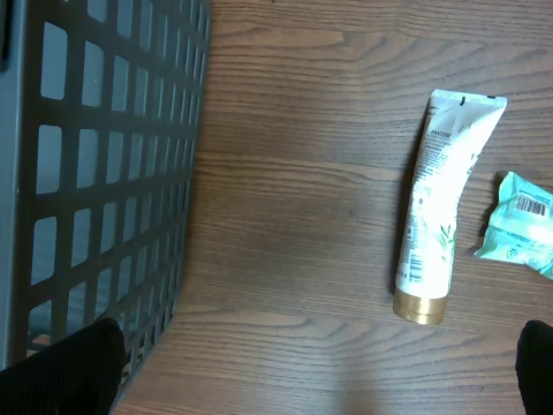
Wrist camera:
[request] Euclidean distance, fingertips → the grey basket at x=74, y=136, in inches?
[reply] 5.2
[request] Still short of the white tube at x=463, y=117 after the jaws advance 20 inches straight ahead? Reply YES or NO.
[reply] NO
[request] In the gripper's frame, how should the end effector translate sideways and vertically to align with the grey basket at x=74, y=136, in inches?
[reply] left by 3.9 and up by 1.2
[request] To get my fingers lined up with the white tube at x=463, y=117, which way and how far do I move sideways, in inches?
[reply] right by 4.9
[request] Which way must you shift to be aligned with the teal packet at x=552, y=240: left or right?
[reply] right
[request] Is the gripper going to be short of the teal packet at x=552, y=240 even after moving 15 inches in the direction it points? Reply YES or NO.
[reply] NO
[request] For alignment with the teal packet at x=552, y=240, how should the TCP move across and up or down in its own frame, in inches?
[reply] right by 8.1 and down by 3.7
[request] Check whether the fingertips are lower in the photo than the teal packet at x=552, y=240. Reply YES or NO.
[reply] YES
